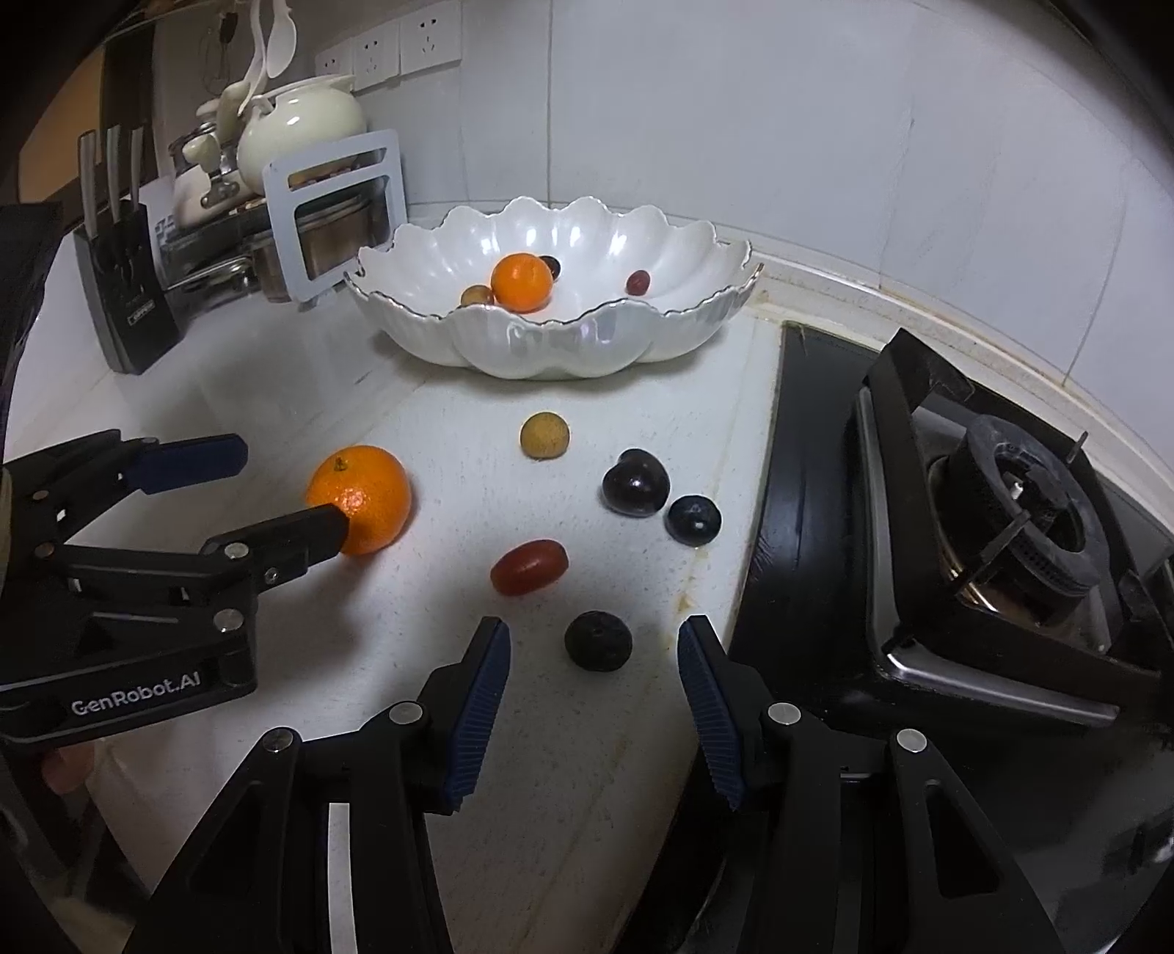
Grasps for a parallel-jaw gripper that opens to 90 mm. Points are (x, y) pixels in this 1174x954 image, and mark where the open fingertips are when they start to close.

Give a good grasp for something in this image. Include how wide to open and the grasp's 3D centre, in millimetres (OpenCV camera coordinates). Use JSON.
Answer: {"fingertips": [[534, 640], [660, 651]], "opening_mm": 45, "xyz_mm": [1, 49, 152]}

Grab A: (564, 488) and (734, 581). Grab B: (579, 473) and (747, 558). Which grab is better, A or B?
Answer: B

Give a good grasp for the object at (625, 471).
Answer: [[621, 545], [683, 478]]

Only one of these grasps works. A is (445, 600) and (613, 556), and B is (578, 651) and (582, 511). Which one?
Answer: A

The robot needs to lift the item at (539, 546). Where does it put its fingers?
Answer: [[522, 537], [536, 619]]

